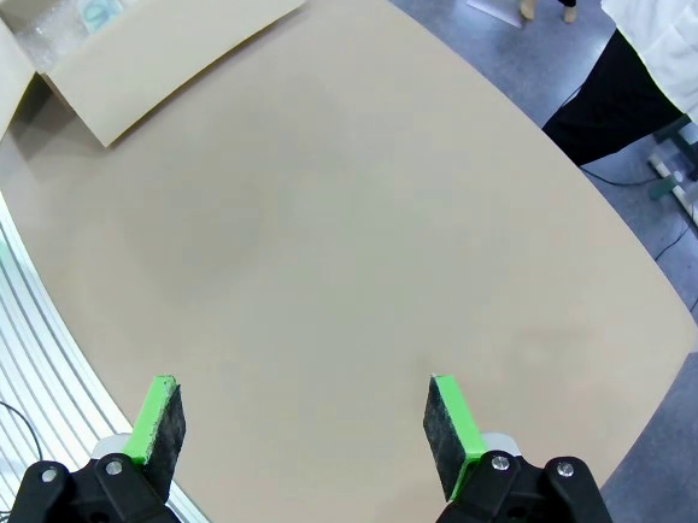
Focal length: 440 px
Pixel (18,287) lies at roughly 17.6 in from the camera.
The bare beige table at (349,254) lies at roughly 17.6 in from the camera.
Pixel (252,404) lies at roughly 15.9 in from the camera.
